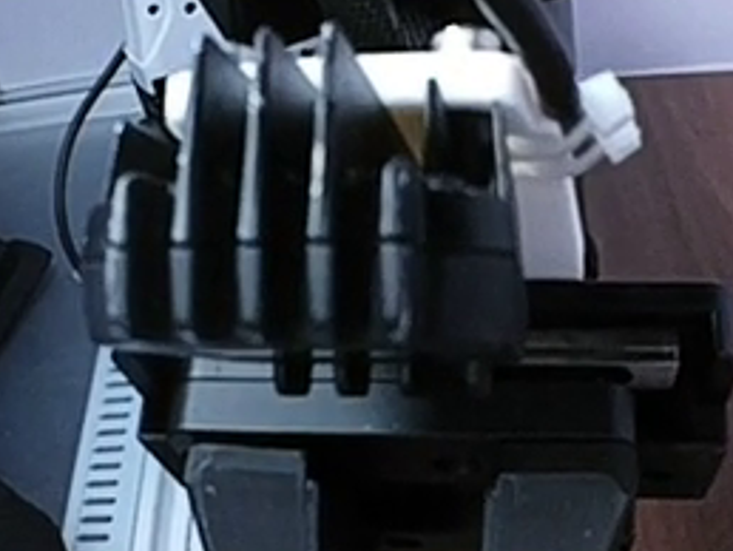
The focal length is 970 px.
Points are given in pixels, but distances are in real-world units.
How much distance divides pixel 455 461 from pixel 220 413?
0.036 metres

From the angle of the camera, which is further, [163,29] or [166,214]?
[163,29]

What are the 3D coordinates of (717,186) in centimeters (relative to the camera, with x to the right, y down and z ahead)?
(22.8, -5.9, 59.9)

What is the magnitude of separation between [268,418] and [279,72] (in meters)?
0.077

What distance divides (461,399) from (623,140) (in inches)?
1.82

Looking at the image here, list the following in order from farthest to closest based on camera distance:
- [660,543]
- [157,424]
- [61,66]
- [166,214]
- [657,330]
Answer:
1. [61,66]
2. [660,543]
3. [157,424]
4. [657,330]
5. [166,214]

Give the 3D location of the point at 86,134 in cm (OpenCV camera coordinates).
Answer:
(-21.1, -10.7, 70.5)

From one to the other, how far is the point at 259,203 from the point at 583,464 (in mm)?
79

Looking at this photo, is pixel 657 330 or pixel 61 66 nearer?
pixel 657 330

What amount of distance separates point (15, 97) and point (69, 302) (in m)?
0.250

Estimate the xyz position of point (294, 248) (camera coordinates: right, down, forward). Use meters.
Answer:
(-0.005, -0.002, 0.071)

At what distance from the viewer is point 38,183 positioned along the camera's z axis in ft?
2.205

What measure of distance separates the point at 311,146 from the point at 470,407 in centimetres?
7.1

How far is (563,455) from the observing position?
132mm

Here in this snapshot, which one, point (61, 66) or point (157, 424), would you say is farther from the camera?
point (61, 66)

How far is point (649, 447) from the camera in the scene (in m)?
0.151

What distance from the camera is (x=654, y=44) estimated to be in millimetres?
729

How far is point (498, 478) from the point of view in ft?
0.426

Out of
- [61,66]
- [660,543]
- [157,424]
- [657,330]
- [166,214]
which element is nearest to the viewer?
[166,214]

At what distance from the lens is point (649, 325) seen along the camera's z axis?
144 mm

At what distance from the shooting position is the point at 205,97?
7.2 centimetres

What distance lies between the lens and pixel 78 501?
1.588 ft

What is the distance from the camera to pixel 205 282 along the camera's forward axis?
0.229 feet
